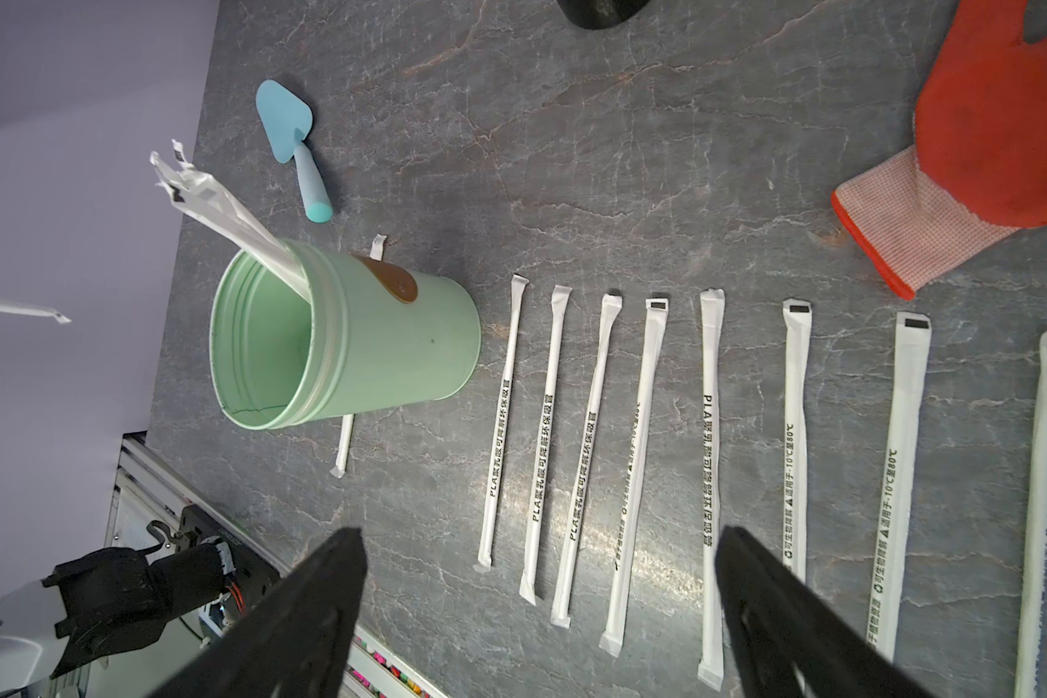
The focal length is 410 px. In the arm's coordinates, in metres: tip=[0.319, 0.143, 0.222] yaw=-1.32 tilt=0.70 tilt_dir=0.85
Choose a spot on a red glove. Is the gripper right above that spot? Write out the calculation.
Red glove: pixel (1011, 161)
Spot straight below the gripper: (668, 428)
Offset right in the image ≈ 0.172 m
Offset up in the image ≈ 0.136 m
Image right, in the arm's axes = (cos(yaw), sin(yaw)) = (cos(-1.32), sin(-1.32)) = (0.248, -0.969)
Image up, in the arm's axes = (-sin(yaw), cos(yaw)) = (0.969, 0.248)
Move = offset right * image right + offset up * image up = 0.172 * (0.248, -0.969) + 0.136 * (0.969, 0.248) = (0.174, -0.133) m
Goal = tip + move = (0.319, 0.143) + (0.174, -0.133) = (0.493, 0.010) m
Length of the move = sqrt(0.174^2 + (-0.133)^2) = 0.219 m
Lined up (within 0.02 m)? 0.219 >= 0.02, so no
